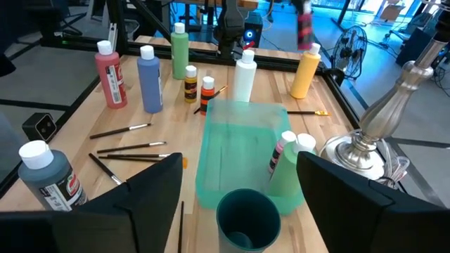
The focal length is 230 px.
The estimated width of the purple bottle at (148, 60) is 1.7 inches.
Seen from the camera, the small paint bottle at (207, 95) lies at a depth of 21.8 inches.
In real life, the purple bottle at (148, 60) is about 6.5 inches long.
